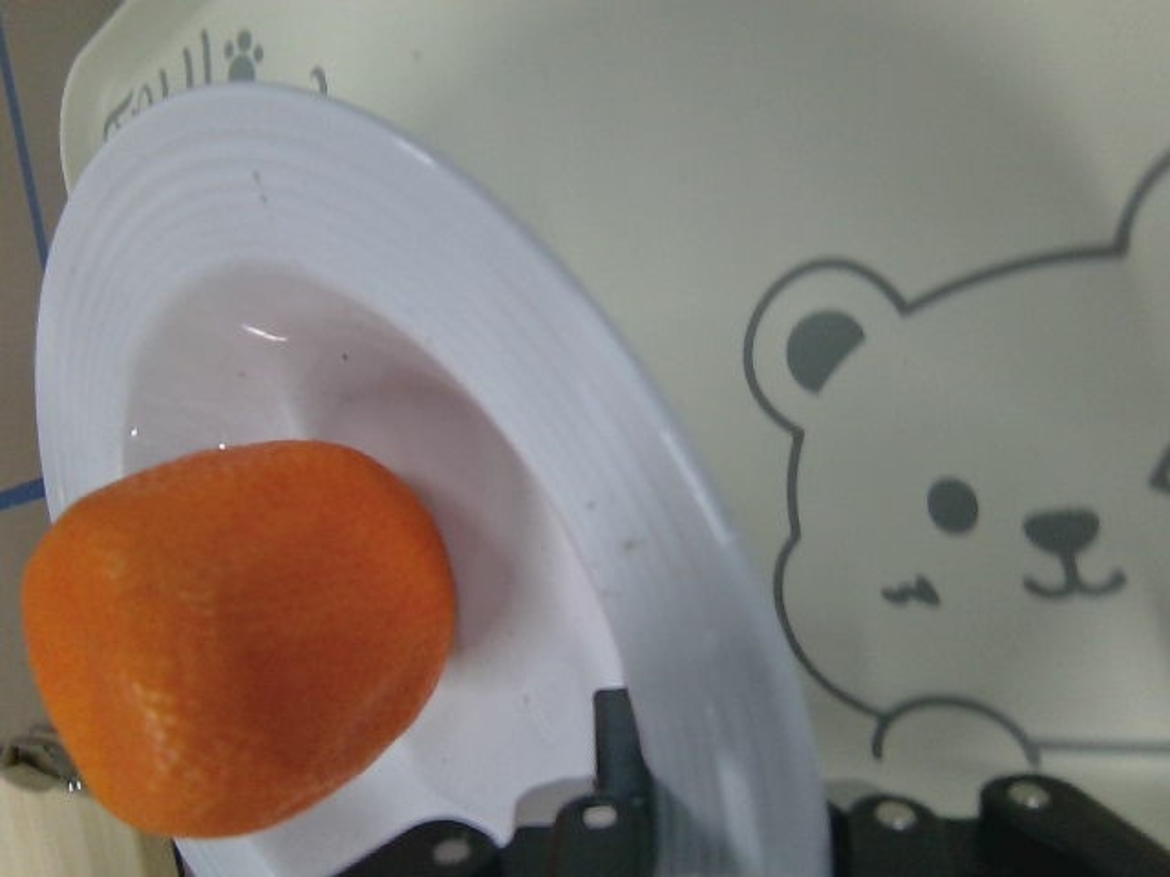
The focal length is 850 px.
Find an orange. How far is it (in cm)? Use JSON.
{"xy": [242, 607], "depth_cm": 13.4}
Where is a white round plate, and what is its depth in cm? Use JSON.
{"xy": [275, 269], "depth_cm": 14.6}
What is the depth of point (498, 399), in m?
0.120
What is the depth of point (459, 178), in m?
0.113
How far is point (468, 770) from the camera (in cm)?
19.4
